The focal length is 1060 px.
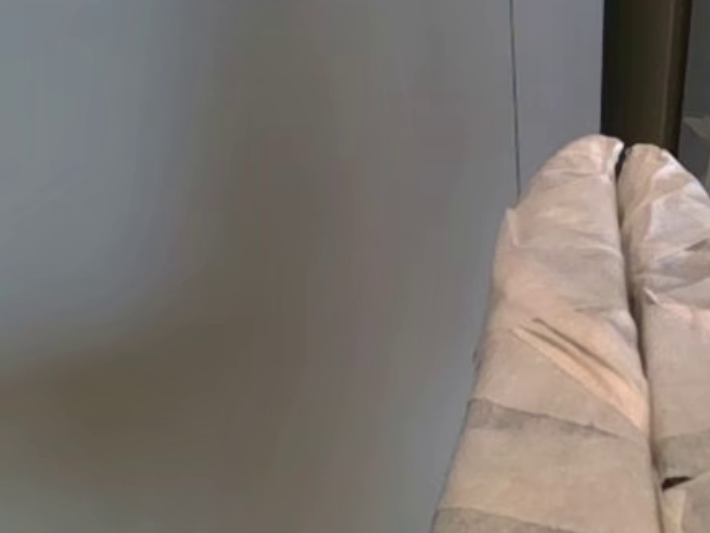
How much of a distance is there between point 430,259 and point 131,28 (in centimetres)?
27.7

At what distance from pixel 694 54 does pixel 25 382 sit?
43.5 cm

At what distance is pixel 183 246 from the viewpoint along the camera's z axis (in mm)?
617

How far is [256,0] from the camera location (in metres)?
0.54

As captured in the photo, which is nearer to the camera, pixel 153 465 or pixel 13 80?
pixel 13 80

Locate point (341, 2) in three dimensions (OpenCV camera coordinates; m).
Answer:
(-0.006, -0.137, 0.556)

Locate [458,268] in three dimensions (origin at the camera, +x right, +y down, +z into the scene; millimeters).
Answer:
(72, 0, 739)

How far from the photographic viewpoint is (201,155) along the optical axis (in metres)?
0.58

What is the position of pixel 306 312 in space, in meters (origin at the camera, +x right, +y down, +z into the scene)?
(-0.028, 0.027, 0.696)

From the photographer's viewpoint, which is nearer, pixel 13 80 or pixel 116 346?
pixel 13 80

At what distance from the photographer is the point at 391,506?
0.90 m

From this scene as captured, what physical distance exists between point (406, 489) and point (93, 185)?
0.43 m

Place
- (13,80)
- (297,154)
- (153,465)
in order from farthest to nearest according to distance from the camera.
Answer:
(153,465)
(297,154)
(13,80)

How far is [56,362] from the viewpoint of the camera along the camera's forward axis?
63.3 centimetres

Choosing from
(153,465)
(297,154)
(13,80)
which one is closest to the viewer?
(13,80)

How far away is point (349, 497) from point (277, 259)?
27.5cm

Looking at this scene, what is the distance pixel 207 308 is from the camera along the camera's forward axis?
658mm

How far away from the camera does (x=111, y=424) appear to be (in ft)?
2.25

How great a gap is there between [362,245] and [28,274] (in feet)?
0.65

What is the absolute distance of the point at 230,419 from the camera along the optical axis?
0.73 metres

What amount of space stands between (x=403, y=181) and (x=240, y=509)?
289 mm

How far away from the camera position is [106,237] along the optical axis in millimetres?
591
